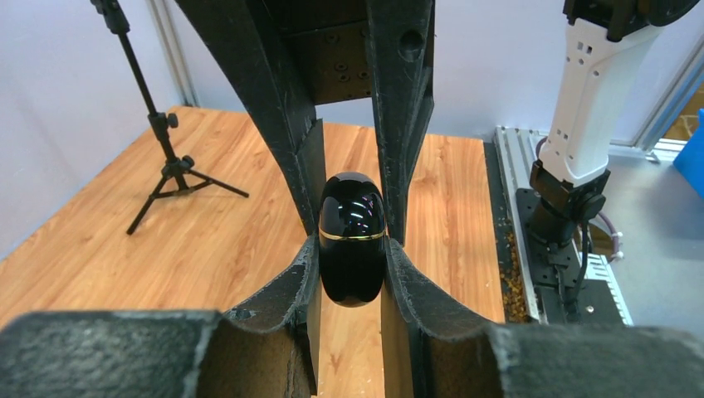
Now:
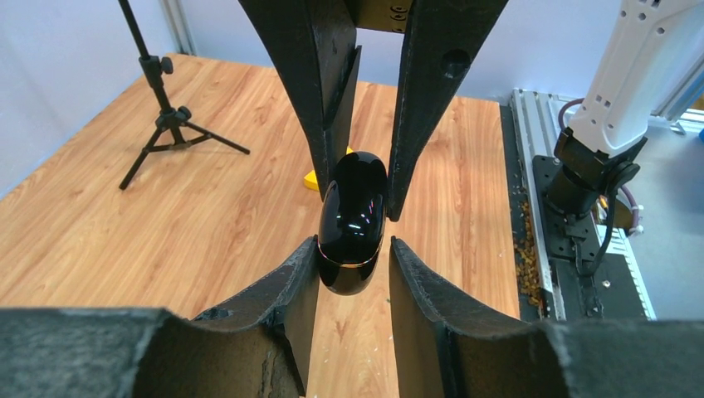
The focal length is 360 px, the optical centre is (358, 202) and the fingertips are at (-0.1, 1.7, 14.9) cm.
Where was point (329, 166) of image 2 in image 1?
[309, 196]
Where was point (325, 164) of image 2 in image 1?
[305, 195]
